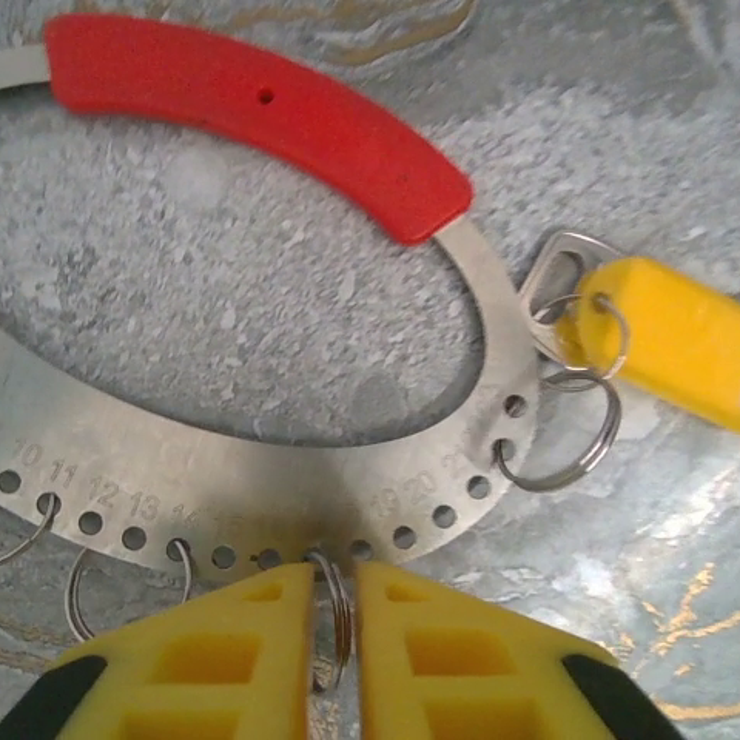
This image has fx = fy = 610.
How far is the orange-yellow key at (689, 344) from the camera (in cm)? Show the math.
Actual size ≈ 2.2 cm
Endpoints: (666, 400), (713, 289)
Size in the image = √((713 − 666)² + (400 − 289)²) = 121 px
Depth = focal length × actual size / size in the image = 610 × 2.2 / 121 = 11.1 cm
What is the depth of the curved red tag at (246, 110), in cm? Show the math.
Actual size ≈ 8.4 cm
Endpoints: (44, 29), (471, 202)
Size in the image = √((471 − 44)² + (202 − 29)²) = 461 px
Depth = focal length × actual size / size in the image = 610 × 8.4 / 461 = 11.1 cm
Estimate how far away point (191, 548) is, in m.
0.11
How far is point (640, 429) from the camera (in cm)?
11.4
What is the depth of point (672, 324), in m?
0.11
